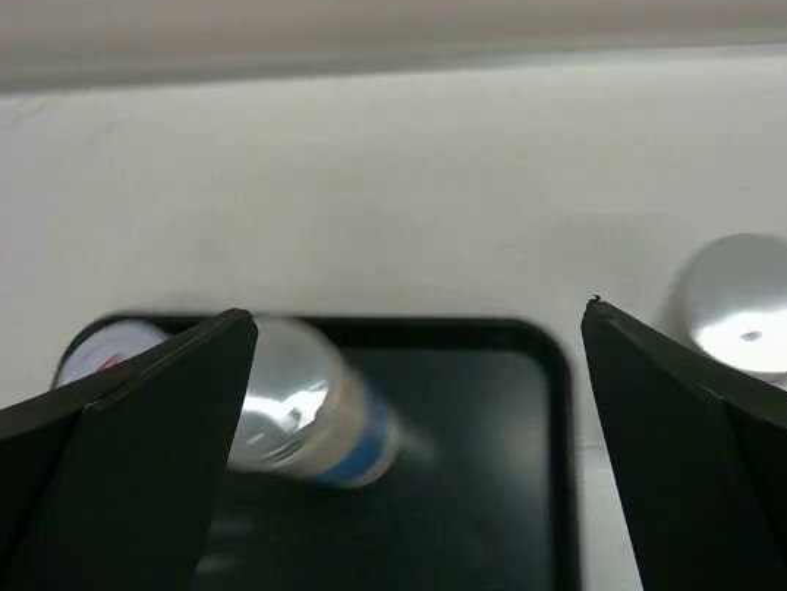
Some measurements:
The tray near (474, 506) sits 22.9 cm from the gripper's fingertips.
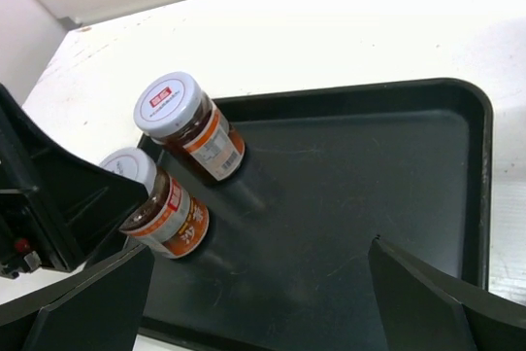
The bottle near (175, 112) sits 19.0 cm from the gripper's fingertips.
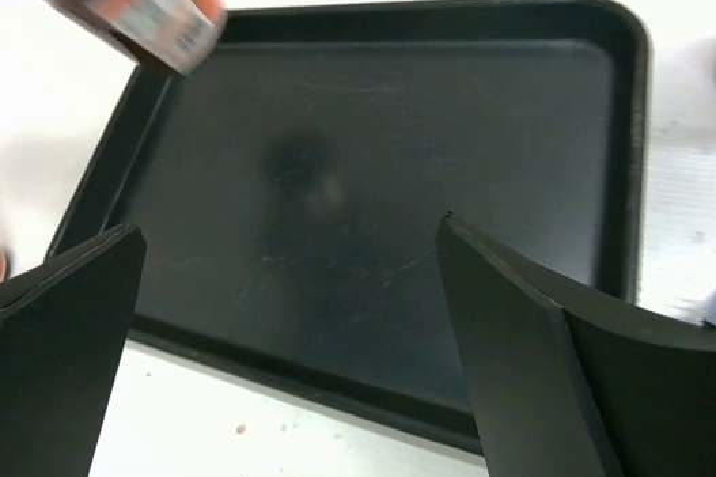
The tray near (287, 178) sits 19.3 cm from the gripper's fingertips.
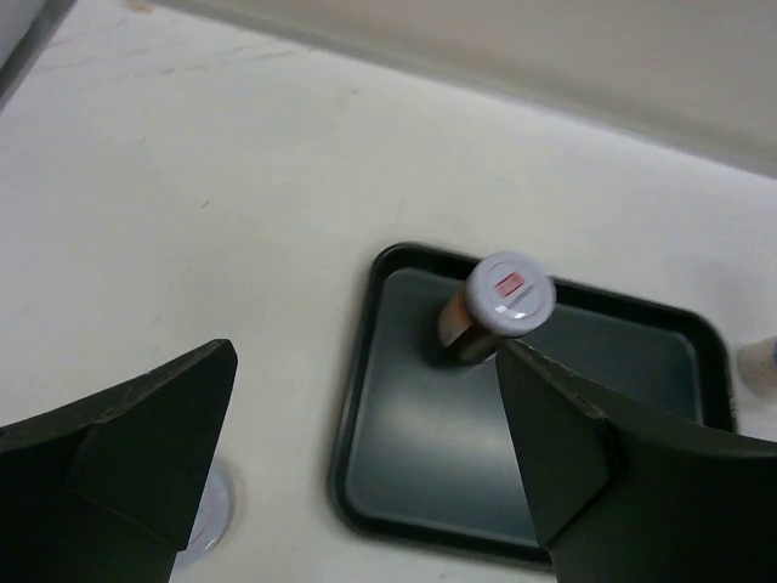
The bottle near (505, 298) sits 20.5 cm from the gripper's fingertips.
